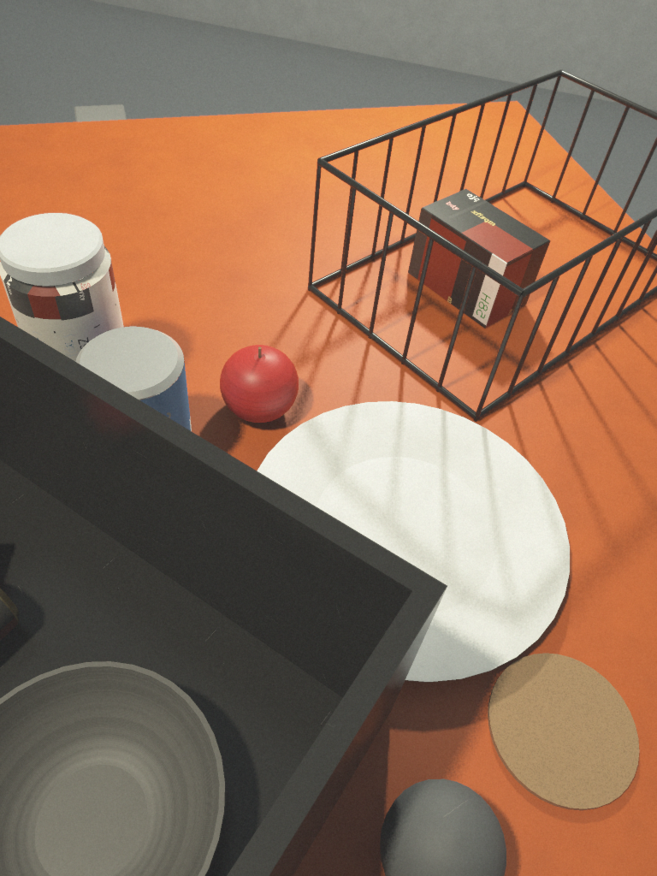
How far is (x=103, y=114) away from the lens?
205.3cm

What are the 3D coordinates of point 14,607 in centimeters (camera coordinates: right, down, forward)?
(-19.8, 10.7, 43.2)

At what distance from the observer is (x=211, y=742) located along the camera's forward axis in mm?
375

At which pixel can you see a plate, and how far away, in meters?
(440, 521), 0.539 meters

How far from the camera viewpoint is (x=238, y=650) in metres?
0.459

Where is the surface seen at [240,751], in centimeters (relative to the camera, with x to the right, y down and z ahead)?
(-5.4, 19.1, 41.8)

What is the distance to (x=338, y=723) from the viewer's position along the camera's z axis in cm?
27.1

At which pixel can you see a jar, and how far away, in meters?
(59, 281), 0.476 meters

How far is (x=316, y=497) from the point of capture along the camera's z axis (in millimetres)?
542

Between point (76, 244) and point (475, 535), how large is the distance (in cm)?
36.6

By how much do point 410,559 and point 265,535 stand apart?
18.4 cm

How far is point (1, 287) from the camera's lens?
0.680 metres

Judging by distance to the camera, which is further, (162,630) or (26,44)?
(26,44)

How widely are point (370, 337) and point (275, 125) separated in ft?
1.461

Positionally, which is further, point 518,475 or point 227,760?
point 518,475

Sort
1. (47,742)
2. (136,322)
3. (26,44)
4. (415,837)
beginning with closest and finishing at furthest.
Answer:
(415,837) → (47,742) → (136,322) → (26,44)

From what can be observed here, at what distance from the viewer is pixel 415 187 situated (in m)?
0.869

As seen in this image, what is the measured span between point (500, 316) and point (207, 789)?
521mm

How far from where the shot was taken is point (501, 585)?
0.502m
